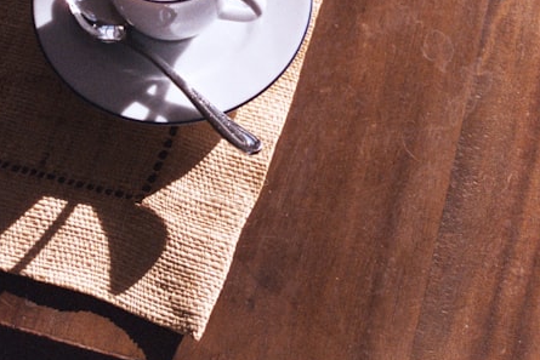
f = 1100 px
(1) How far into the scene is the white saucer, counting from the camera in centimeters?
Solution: approx. 49.0 cm
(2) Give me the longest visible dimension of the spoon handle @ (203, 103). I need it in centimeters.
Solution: approx. 7.4 cm
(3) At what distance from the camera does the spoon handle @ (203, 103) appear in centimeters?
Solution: approx. 46.8 cm
